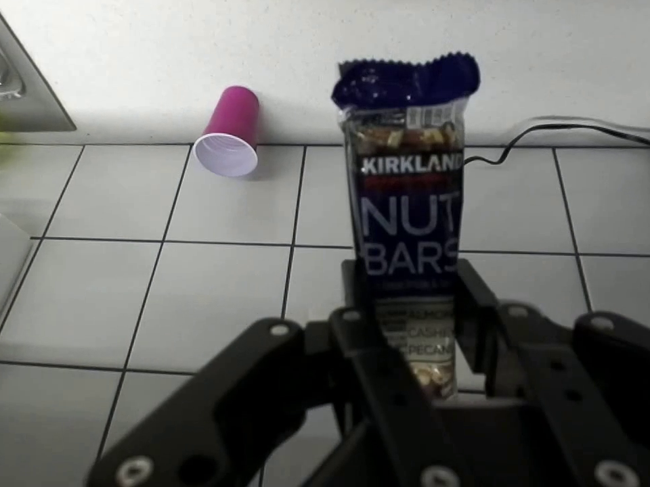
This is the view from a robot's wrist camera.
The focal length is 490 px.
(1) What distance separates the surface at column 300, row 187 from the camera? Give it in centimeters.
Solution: 79.9 cm.
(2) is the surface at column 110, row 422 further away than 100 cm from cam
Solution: No.
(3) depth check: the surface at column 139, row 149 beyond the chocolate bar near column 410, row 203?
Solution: Yes.
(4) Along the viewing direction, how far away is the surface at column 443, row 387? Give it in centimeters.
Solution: 16.4 cm.
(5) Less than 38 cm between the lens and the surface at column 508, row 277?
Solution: No.
